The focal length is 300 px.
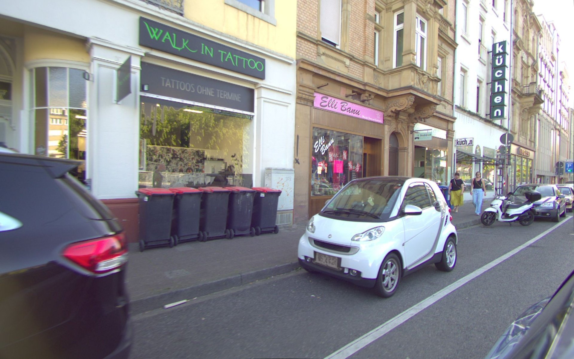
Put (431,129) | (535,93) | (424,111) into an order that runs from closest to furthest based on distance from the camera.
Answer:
(424,111), (431,129), (535,93)

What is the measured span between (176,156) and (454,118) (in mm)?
13969

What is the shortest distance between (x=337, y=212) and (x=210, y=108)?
4089mm

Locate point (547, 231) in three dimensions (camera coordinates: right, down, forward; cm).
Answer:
(801, 161, 900)

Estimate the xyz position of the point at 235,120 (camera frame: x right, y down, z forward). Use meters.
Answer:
(-1.62, -1.80, 10.07)

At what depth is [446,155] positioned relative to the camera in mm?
15558

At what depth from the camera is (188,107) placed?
6738mm

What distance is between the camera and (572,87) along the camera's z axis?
47.8 meters

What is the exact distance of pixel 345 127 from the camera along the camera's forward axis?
975 centimetres

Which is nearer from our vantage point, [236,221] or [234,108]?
[236,221]

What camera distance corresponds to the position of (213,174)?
1039cm

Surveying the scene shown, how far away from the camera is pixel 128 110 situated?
568cm

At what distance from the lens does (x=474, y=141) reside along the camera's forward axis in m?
15.5

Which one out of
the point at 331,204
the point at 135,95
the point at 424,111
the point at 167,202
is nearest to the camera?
the point at 331,204

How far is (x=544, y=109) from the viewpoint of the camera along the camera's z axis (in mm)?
32247

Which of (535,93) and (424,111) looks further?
(535,93)

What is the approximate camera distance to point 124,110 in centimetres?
563

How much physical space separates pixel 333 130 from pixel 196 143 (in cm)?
544

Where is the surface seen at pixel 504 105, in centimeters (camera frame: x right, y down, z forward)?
(1397, -429, 1876)

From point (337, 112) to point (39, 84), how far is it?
7936 millimetres

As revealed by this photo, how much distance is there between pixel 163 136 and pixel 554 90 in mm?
46084

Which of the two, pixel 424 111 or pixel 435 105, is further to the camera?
pixel 435 105

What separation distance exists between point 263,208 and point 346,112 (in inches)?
190
